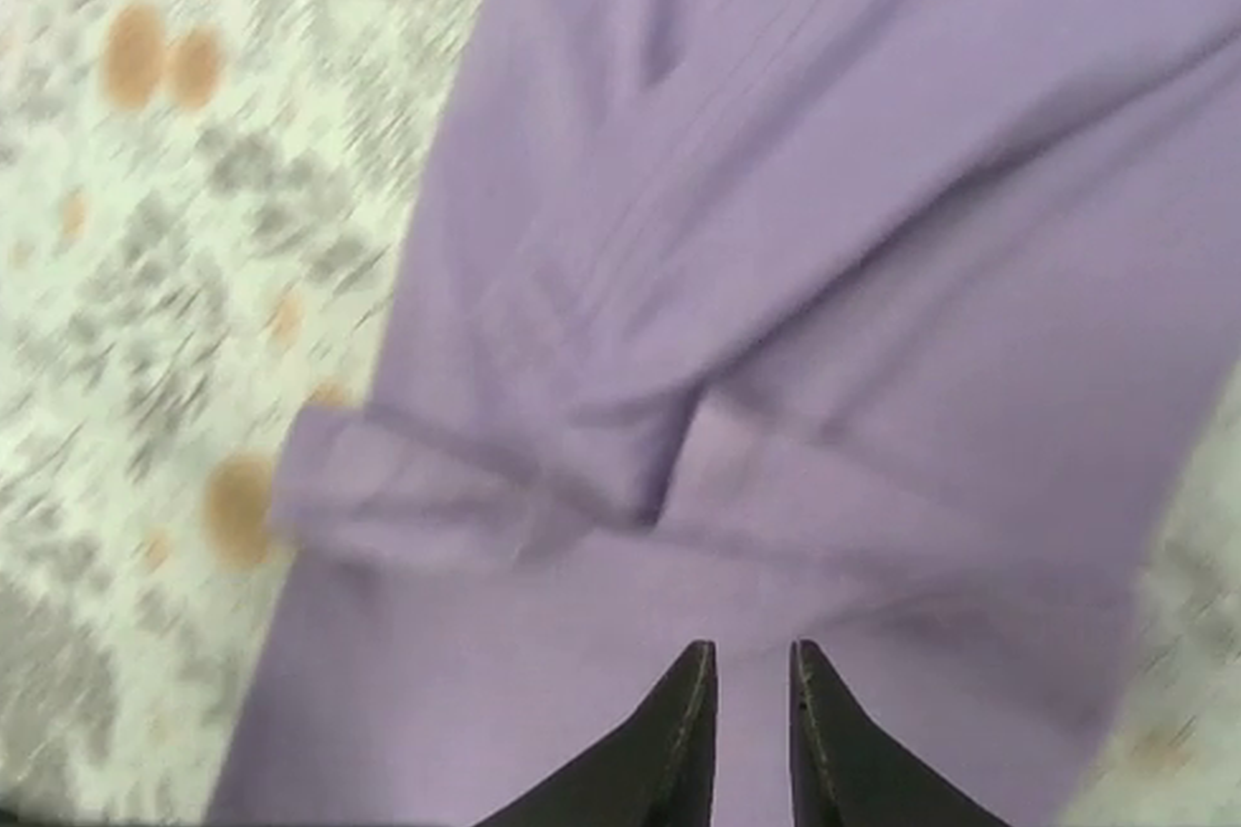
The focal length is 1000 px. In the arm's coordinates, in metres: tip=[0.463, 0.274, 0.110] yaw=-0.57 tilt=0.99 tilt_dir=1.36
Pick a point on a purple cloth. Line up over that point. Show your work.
Purple cloth: pixel (851, 244)
Going straight down, the gripper lands at: (937, 625)
Error right in the picture ≈ -0.018 m
Error up in the picture ≈ 0.088 m
Picture right, in the arm's axes = (cos(yaw), sin(yaw)) = (cos(-0.57), sin(-0.57)) = (0.842, -0.540)
Picture up, in the arm's axes = (-sin(yaw), cos(yaw)) = (0.540, 0.842)
Move = error right · picture right + error up · picture up = -0.018 · (0.842, -0.540) + 0.088 · (0.540, 0.842) = (0.032, 0.084) m
New position = tip + move = (0.463, 0.274) + (0.032, 0.084) = (0.495, 0.358) m
Length of the move = √(0.032² + 0.084²) = 0.090 m
Lined up already (within 0.02 m)? 0.090 ≥ 0.02, so no
